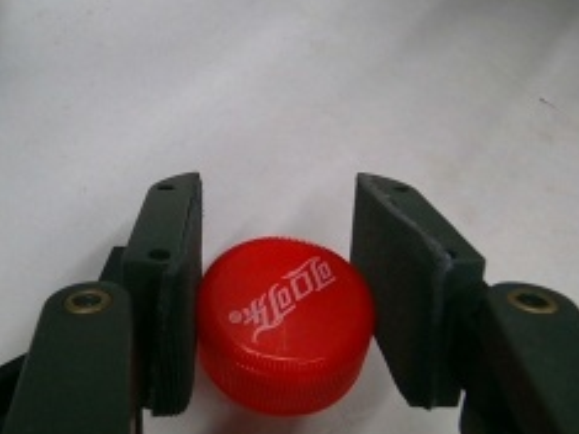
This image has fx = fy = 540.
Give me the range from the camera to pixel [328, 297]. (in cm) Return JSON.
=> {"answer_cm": 8.5}
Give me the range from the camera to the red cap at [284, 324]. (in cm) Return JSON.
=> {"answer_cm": 8.0}
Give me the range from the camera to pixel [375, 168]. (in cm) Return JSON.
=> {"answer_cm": 14.4}
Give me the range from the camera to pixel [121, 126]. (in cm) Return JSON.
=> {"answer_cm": 13.2}
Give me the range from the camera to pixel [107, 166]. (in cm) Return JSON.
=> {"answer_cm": 12.5}
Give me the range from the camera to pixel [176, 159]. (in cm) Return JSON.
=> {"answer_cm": 13.1}
